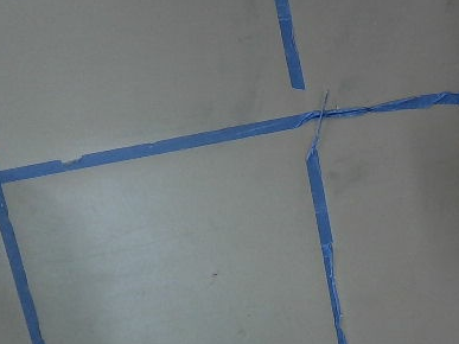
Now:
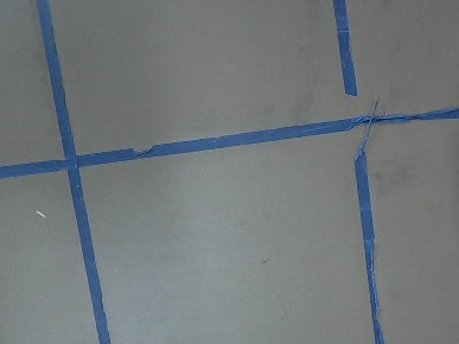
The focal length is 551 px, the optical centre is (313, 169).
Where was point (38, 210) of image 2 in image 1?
out of view
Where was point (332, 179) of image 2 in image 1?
[283, 181]
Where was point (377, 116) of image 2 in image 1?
[328, 111]
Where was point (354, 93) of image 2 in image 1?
[301, 86]
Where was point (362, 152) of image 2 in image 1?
[314, 150]
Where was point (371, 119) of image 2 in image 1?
[322, 114]
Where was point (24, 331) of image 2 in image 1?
out of view
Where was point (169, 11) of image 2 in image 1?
[89, 5]
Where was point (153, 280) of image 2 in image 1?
[94, 302]
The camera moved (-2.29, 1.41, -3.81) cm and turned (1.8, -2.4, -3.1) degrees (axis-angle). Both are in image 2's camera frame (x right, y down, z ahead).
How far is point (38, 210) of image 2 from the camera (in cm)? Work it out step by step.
Match in image 1: out of view, so can't triangulate
Depth by eye ≈ 47.5 cm
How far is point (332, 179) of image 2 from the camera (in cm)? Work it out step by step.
Match in image 1: (283, 181)
Lens distortion: small
Corrected for the turn = (283, 181) rotated by (-1.8, 2.4, 3.1) degrees = (305, 197)
Parallax in x = 305 − 332 = -27 px
Pixels from centre = 305 − 313 = -8 px
Depth = (focal length × move right − pixels from centre × move ahead) / parallax = (551 × (-2.29) − (-8) × (-3.81)) / (-27) = (-1261.79 − 30.48) / (-27) = -1292.27 / (-27) = 47.9 cm
